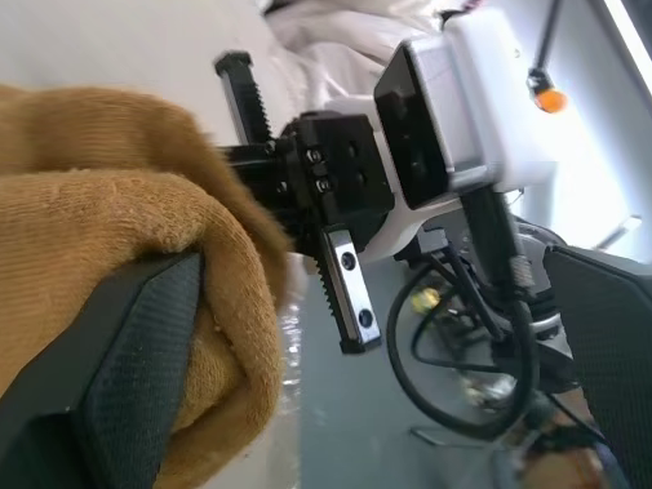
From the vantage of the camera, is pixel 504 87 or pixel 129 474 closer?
pixel 129 474

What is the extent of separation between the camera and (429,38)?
121 mm

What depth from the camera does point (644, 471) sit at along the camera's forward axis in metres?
0.071

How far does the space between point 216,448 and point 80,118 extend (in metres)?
0.071

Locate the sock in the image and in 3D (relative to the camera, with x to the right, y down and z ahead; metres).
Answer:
(57, 210), at (-0.045, -0.006, 0.084)

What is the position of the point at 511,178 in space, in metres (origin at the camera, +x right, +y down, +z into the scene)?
(0.043, -0.015, 0.118)

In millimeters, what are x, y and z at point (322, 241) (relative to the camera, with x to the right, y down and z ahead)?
(-1, -1, 164)

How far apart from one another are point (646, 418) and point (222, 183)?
89mm

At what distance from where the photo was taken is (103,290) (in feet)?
0.240

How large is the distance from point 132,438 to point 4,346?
0.037 metres

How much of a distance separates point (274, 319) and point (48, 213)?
4.5cm

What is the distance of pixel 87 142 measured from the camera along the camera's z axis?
0.343ft

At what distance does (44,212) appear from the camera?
8.4 centimetres

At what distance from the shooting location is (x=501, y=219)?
0.418 ft

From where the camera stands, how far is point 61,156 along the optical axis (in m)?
0.106

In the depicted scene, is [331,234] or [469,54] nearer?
[469,54]

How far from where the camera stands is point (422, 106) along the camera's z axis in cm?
12.2
